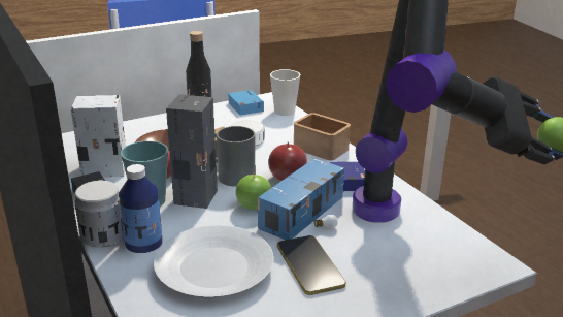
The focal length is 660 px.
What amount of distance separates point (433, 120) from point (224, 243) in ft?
5.570

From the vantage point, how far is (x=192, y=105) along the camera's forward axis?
1.211 metres

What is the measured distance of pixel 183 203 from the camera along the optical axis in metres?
1.289

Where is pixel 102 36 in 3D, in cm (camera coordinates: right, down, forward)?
(-45.2, -30.7, 165.7)

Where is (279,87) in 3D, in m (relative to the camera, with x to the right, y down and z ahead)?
(-0.004, -0.177, 1.644)

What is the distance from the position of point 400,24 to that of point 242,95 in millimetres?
719

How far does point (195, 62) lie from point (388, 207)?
1.976 feet

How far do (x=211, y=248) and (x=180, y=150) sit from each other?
201 mm

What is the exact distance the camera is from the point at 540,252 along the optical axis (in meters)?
2.541

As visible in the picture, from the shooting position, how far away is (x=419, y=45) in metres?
0.890

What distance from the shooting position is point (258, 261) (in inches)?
43.83

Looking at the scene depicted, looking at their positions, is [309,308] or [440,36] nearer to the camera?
[440,36]

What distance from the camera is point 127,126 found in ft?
5.318

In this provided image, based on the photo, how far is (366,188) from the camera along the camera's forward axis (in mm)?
1245

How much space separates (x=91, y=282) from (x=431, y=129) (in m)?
1.485

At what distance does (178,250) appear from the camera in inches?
44.89

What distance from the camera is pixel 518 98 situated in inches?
38.65

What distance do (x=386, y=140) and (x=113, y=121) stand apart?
0.554m

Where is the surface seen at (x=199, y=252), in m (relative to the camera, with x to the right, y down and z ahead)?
(-0.144, 0.165, 1.147)
